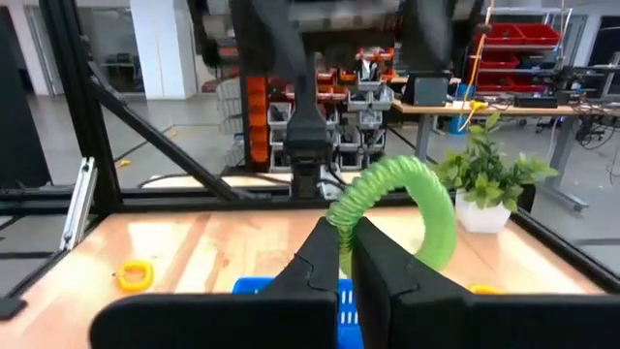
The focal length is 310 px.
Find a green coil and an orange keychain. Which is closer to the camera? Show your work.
Green coil: at (397, 173), depth: about 8.6 cm
Orange keychain: at (137, 267), depth: about 41.2 cm
Compare the depths: 8.6 < 41.2
Closer to the camera: green coil
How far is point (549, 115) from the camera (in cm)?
218.5
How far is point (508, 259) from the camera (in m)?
0.443
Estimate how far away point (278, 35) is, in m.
0.148
